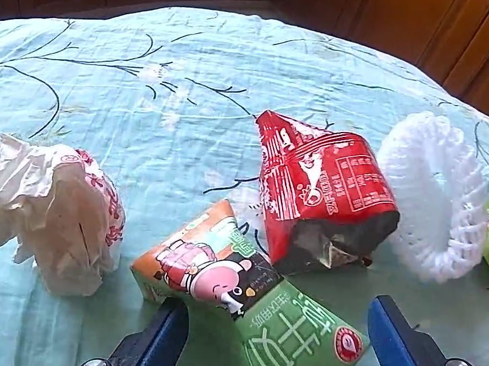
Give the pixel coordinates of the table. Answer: (126, 73)
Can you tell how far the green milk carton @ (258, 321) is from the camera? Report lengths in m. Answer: 0.099m.
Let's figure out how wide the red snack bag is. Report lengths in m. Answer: 0.053m.
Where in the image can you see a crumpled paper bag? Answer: (44, 205)
